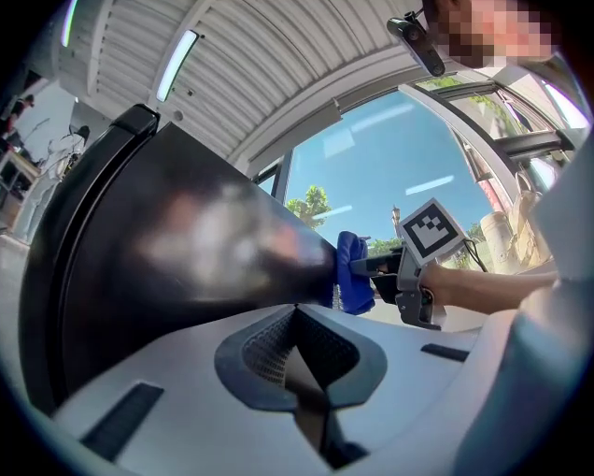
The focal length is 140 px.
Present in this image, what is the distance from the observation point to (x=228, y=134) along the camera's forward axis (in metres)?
2.198

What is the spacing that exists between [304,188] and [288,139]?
3.011 ft

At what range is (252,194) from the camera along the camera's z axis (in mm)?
130

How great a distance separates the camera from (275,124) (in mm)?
1836

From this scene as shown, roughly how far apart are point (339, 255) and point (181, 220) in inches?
10.03

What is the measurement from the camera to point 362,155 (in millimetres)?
1243

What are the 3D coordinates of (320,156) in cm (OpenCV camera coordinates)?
(29.0, -98.4, 155.0)

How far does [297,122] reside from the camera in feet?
5.763

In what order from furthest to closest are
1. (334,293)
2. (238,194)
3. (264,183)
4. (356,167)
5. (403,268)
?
(264,183)
(356,167)
(334,293)
(403,268)
(238,194)

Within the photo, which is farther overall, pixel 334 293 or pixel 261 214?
pixel 334 293

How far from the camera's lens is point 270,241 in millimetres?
136

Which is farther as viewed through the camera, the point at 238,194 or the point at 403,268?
the point at 403,268

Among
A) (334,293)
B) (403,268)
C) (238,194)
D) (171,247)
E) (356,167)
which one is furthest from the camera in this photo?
(356,167)

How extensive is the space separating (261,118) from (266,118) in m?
0.083

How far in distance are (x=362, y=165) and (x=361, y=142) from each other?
0.360m

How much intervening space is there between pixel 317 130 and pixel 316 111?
0.635 metres

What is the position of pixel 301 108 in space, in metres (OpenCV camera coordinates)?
(0.065, -1.838, 1.583)

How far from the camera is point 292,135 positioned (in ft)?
5.646

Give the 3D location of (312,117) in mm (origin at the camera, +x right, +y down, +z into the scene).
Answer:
(218, -1674, 1591)

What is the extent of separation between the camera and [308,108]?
1.559 metres

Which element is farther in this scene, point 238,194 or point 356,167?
point 356,167

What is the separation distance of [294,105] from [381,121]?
4.032 ft

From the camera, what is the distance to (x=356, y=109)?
148.4cm
